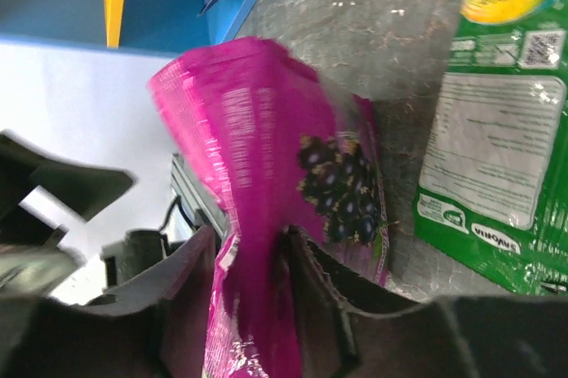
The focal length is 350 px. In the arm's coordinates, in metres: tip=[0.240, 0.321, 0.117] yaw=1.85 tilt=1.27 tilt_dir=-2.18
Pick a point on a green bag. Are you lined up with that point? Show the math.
Green bag: at (509, 197)
Spot straight below the gripper: (342, 224)
Offset right in the image ≈ 0.054 m
Offset up in the image ≈ 0.015 m
Image right, in the arm's axes = (cos(yaw), sin(yaw)) = (cos(1.85), sin(1.85)) = (-0.276, 0.961)
Image up, in the arm's axes = (-sin(yaw), cos(yaw)) = (-0.961, -0.276)
Move = offset right × image right + offset up × image up = 0.054 × (-0.276, 0.961) + 0.015 × (-0.961, -0.276) = (-0.029, 0.048) m
Target = tip + move = (0.240, 0.321) + (-0.029, 0.048) = (0.211, 0.369) m
Distance to move = √((-0.029)² + 0.048²) = 0.056 m
Lined up (within 0.02 m)? 0.056 ≥ 0.02, so no
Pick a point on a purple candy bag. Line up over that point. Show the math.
Purple candy bag: at (272, 129)
Spot straight below the gripper: (342, 224)
Offset right in the image ≈ 0.026 m (measured parallel to the ground, though from here the point appears left of the landing spot)
Offset up in the image ≈ 0.039 m
Image right, in the arm's axes = (cos(yaw), sin(yaw)) = (cos(1.85), sin(1.85)) = (-0.276, 0.961)
Image up, in the arm's axes = (-sin(yaw), cos(yaw)) = (-0.961, -0.276)
Move = offset right × image right + offset up × image up = 0.026 × (-0.276, 0.961) + 0.039 × (-0.961, -0.276) = (-0.045, 0.014) m
Target = tip + move = (0.240, 0.321) + (-0.045, 0.014) = (0.195, 0.335) m
Distance to move = √((-0.045)² + 0.014²) = 0.047 m
Already lined up (within 0.02 m)? 0.047 ≥ 0.02, so no
